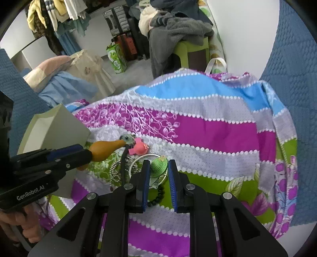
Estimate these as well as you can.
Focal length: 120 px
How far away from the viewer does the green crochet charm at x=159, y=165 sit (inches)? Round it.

5 in

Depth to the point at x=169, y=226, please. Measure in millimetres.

137 mm

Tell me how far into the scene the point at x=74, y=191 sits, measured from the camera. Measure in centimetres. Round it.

19 cm

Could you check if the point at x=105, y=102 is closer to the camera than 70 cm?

yep

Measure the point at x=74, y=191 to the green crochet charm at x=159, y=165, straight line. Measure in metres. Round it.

0.22 m

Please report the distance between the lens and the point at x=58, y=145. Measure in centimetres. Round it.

18 cm

